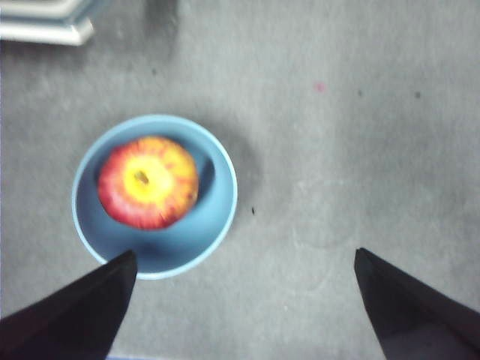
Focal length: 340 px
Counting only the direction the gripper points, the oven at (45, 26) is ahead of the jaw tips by 15 centimeters.
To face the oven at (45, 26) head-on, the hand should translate 14 centimeters to the left and 9 centimeters up.
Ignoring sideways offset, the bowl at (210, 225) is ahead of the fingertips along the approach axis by 13 centimeters.
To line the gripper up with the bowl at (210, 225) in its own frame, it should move 3 centimeters to the left and 6 centimeters down.
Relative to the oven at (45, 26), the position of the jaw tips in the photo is lower.
